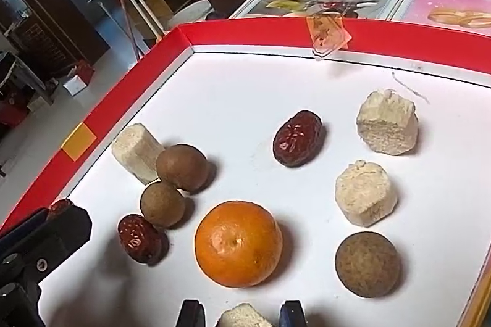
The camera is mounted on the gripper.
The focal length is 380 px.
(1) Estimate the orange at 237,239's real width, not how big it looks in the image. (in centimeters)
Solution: around 3.2 cm
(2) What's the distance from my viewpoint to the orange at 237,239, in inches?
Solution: around 5.2 in
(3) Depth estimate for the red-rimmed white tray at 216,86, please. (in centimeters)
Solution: around 24.7 cm
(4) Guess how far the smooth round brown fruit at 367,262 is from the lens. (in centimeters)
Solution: around 11.6 cm
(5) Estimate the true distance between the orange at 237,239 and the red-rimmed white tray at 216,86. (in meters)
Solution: around 0.149 m
